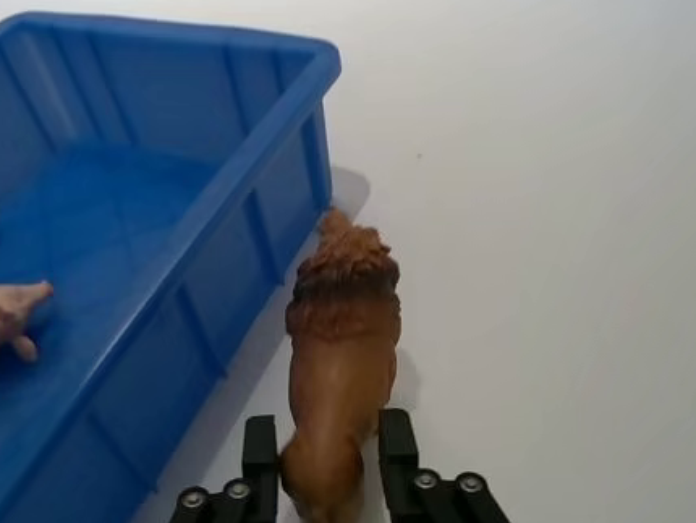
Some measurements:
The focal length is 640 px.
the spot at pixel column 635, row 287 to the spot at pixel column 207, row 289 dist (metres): 0.160
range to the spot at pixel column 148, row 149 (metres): 0.323
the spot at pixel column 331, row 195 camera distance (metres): 0.291
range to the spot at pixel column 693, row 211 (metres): 0.269
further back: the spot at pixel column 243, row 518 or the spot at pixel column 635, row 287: spot at pixel column 635, row 287
